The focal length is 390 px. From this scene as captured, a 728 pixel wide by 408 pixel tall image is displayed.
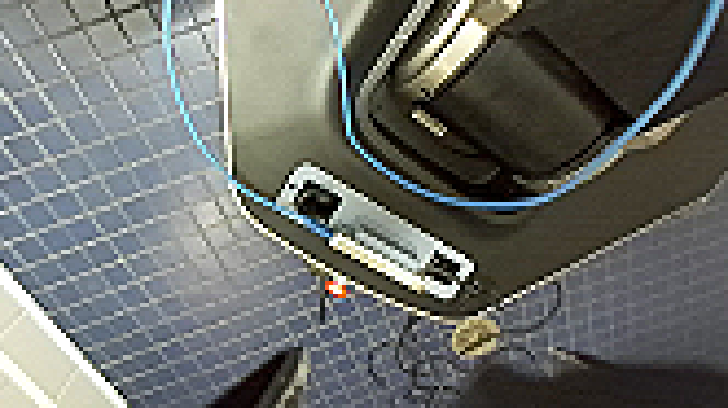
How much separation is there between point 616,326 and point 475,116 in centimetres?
97.2

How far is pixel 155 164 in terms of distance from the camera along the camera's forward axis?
2.129ft

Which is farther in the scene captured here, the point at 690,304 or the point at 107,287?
the point at 690,304

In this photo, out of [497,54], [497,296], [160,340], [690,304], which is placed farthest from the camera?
[690,304]

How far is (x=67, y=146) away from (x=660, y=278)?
50.17 inches

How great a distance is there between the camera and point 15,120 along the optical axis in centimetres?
58.9

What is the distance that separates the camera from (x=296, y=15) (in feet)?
1.045

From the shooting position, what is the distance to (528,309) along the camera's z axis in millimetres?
930

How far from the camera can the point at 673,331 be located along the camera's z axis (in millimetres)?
1040

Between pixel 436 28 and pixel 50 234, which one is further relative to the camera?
pixel 50 234

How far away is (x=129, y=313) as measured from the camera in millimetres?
745

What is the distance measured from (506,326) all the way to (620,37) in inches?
32.92

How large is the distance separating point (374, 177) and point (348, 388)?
2.365 ft

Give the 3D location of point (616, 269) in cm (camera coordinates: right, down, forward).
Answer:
(59.7, 15.6, 92.9)

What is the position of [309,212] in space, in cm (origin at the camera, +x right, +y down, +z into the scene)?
(-5.1, 0.8, 36.7)

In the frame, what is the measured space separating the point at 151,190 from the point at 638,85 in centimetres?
67.9

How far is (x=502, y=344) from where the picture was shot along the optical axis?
3.162 feet

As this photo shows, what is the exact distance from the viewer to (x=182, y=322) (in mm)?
774

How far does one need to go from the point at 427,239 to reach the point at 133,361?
2.374 ft

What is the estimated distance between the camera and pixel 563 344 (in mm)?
994

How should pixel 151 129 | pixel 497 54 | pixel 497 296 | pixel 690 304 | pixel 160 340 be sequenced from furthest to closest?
1. pixel 690 304
2. pixel 160 340
3. pixel 151 129
4. pixel 497 296
5. pixel 497 54

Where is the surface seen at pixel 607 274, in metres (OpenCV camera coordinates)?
(0.576, 0.167, 0.929)

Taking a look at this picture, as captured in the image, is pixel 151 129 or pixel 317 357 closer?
pixel 151 129
